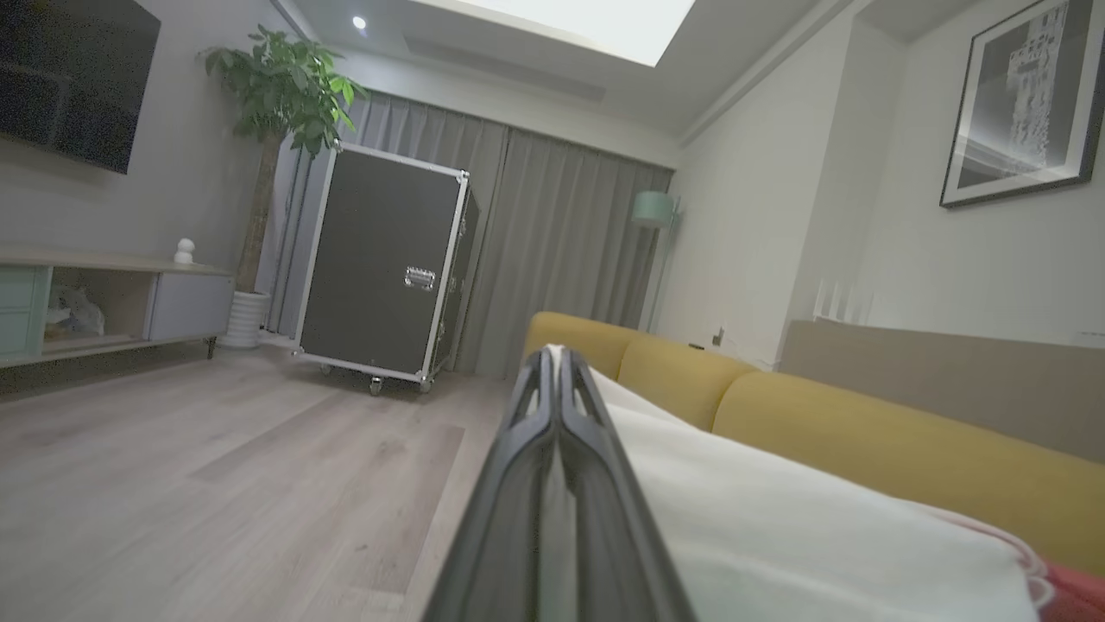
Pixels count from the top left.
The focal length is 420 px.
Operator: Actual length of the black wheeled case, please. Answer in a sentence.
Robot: The true length of the black wheeled case, not its pixel size, is 1.17 metres.
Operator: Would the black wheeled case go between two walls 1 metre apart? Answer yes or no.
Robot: Yes.
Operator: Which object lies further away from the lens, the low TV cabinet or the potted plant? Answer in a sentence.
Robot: Between the low TV cabinet and the potted plant, the more distant from the lens is the potted plant.
